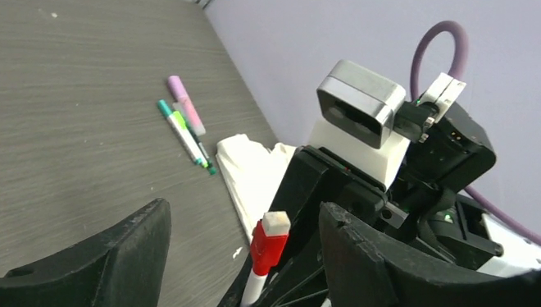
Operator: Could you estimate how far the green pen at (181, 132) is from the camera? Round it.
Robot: 57 centimetres, roughly.
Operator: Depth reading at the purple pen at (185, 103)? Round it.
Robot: I'd say 61 centimetres.
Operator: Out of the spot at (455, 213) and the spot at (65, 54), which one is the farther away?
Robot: The spot at (65, 54), I'd say.
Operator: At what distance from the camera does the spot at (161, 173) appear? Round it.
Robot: Roughly 51 centimetres.
